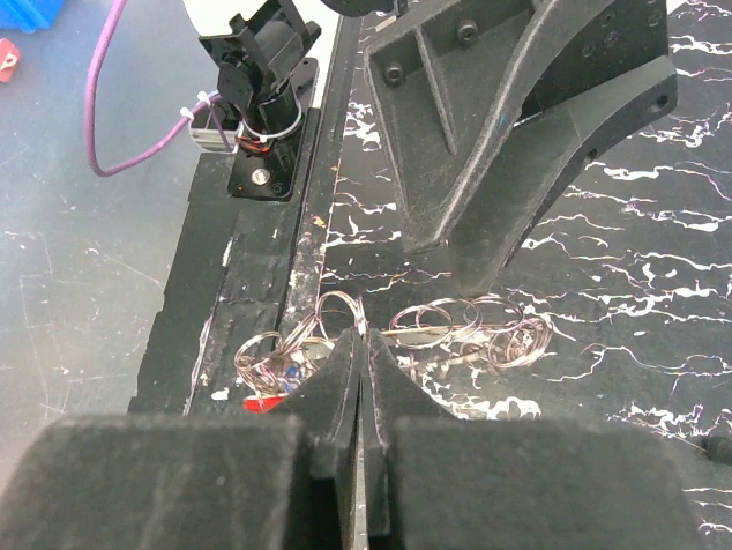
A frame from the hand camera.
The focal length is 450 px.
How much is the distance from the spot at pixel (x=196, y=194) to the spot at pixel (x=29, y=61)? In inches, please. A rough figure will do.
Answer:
13 inches
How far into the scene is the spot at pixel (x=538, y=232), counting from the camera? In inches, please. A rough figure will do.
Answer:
17 inches
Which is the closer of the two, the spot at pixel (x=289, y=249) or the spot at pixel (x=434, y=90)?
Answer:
the spot at pixel (x=434, y=90)
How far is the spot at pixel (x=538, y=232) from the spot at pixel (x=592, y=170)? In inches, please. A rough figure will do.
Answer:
4 inches
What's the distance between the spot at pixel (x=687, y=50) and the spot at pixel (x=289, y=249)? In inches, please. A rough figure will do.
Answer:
20 inches
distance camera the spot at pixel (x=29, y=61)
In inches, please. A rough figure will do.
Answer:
23 inches
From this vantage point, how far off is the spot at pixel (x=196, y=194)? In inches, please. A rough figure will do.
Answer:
19 inches
